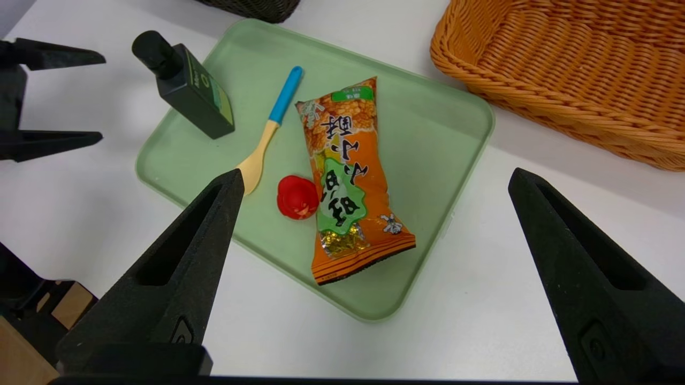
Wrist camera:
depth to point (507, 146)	36.8 cm.
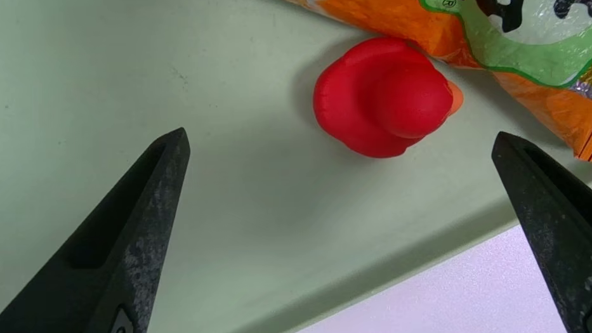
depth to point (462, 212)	18.2 cm.
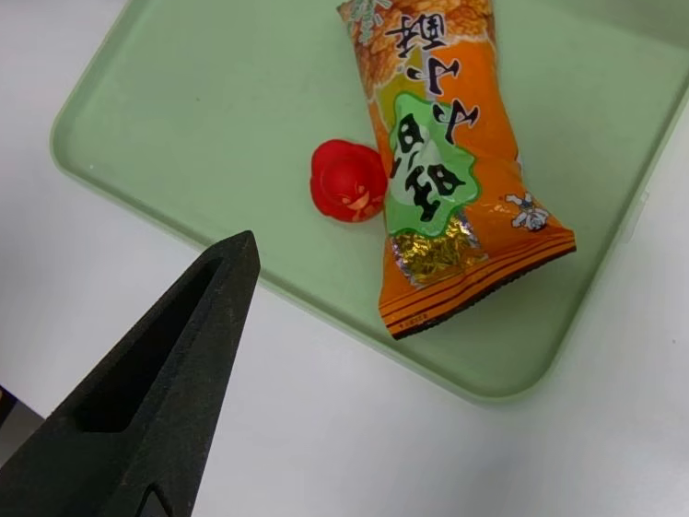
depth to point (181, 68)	44.1 cm.
